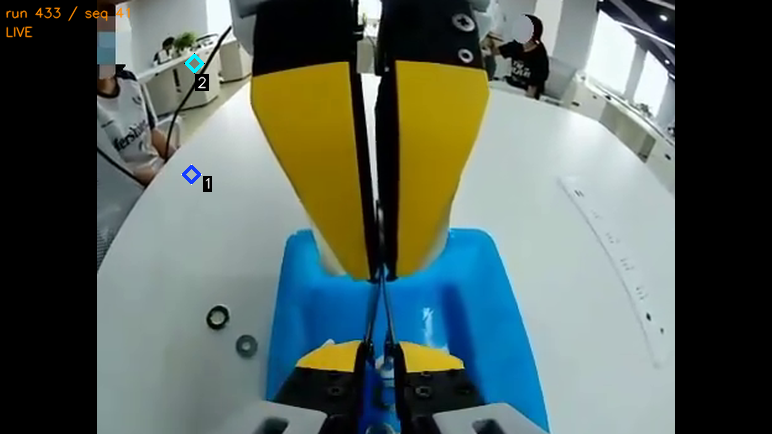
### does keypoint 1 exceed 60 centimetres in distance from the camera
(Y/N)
N

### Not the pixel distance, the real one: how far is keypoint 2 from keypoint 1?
~328.6 centimetres

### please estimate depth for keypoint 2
~209.7 centimetres

